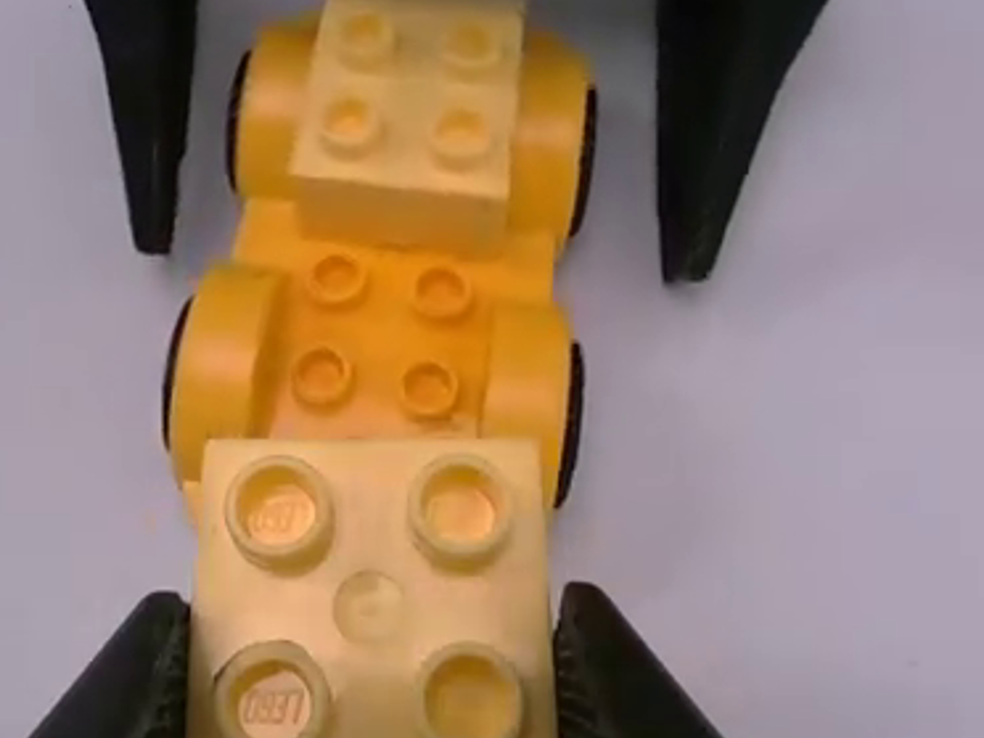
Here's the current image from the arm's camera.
(1) A tight bounding box around the yellow block at (371, 720) must grow to also include the dark-rimmed wheel at (575, 358). Which side edge has to be pushed outward, the left or right one?
[a] right [b] left
Solution: a
(2) A gripper sweeps horizontally across the image from the left edge to the right edge. Which does it pass first, the dark-rimmed wheel at (575, 358) or the yellow block at (371, 720)?
[a] the dark-rimmed wheel [b] the yellow block
Solution: b
